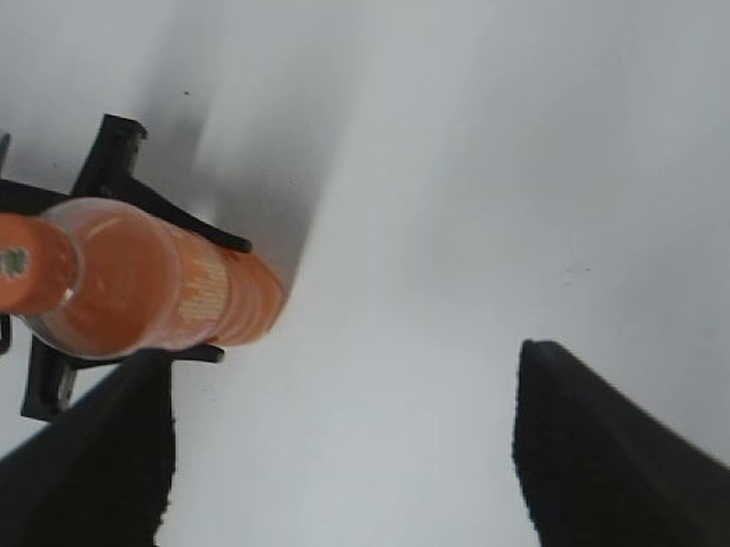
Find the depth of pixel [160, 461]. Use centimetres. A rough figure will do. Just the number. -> 11
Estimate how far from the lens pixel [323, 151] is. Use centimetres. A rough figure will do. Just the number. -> 44
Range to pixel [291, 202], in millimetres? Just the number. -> 441
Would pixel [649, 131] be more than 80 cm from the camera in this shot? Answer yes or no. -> No
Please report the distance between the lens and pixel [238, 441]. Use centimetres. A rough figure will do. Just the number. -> 43
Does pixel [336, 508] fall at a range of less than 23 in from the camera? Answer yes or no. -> Yes
